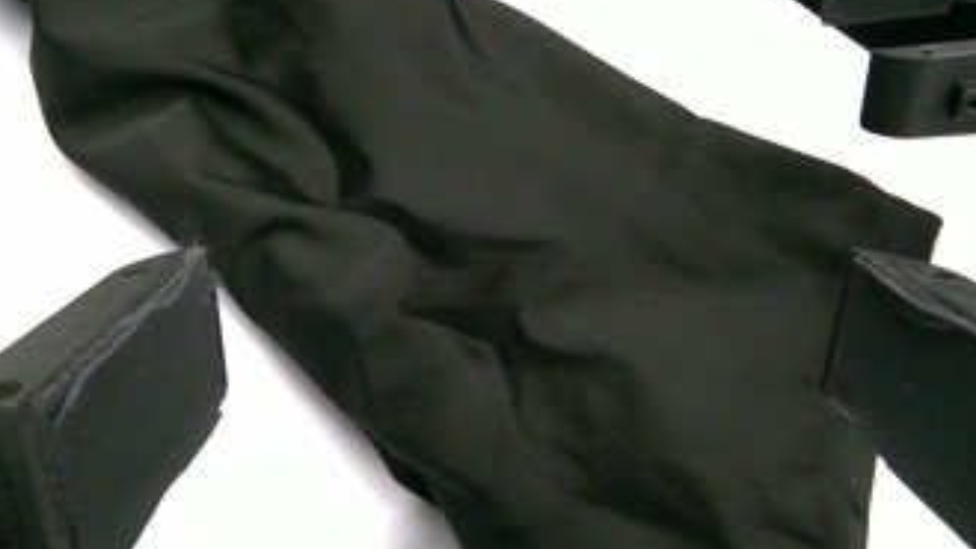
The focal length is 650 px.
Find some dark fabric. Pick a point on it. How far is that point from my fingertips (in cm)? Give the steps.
Where the fingertips would meet: pixel (535, 306), depth ≈ 11.4 cm
Dark fabric: pixel (535, 259), depth ≈ 20.4 cm
Forward = object depth - fingertip depth = 20.4 - 11.4 = 9.0 cm
Right of the fingertips ≈ 0.8 cm
Down from the fingertips ≈ -0.9 cm
Total distance = sqrt(forward^2 + right^2 + down^2) = sqrt(9.0^2 + 0.8^2 + (-0.9)^2) = 9.1 cm
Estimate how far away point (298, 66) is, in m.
0.20
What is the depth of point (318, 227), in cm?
15.6
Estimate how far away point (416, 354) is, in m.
0.14
